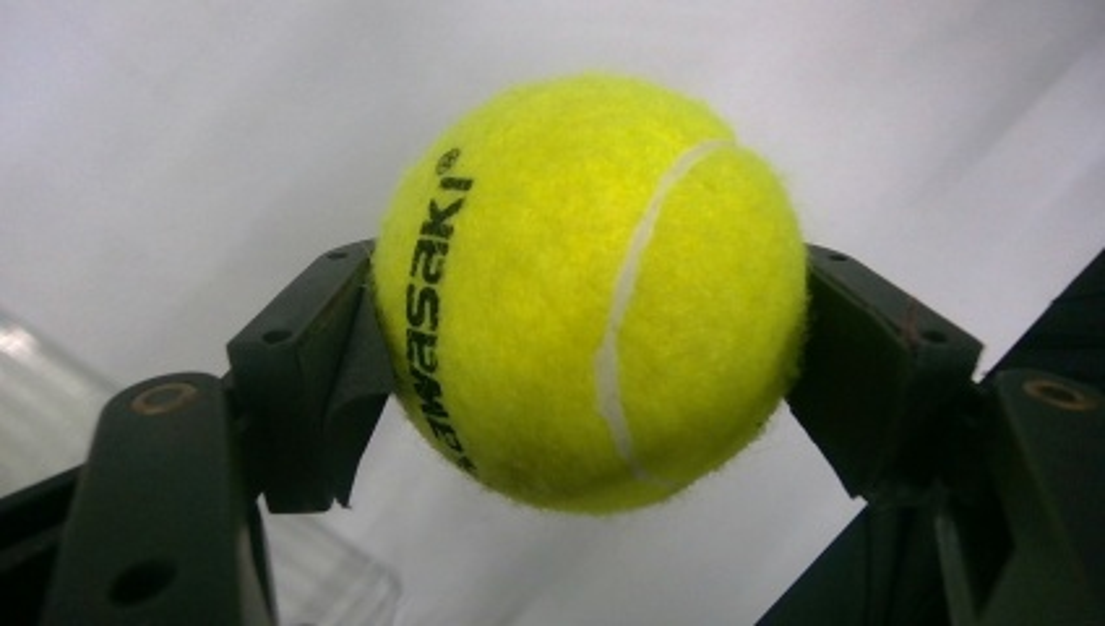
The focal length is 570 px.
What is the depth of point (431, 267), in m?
0.07
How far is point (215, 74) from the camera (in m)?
0.17
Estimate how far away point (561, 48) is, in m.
0.18
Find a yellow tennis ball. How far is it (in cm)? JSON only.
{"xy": [587, 259], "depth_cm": 5.9}
